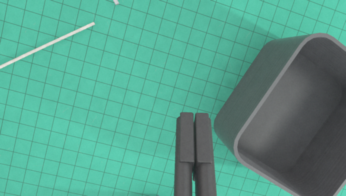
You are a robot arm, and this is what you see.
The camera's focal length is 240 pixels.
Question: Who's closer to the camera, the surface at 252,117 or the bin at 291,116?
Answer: The surface at 252,117

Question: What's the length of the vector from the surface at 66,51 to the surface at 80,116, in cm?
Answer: Approx. 7.8 centimetres

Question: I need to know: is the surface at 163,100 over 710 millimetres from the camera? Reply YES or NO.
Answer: NO

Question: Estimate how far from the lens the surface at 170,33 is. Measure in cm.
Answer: Approx. 28.2 centimetres

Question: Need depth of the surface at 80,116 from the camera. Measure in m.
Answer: Approx. 0.289 metres

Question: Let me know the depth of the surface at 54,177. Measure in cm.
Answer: Approx. 29.9 centimetres

